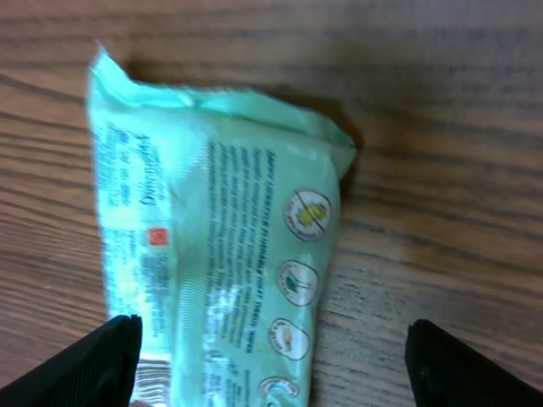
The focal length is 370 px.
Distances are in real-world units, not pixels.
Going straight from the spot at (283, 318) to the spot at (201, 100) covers 0.071 meters.
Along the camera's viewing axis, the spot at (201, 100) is 0.106 meters out.
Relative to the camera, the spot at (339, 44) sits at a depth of 0.100 meters.
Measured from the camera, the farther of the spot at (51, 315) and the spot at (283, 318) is the spot at (51, 315).
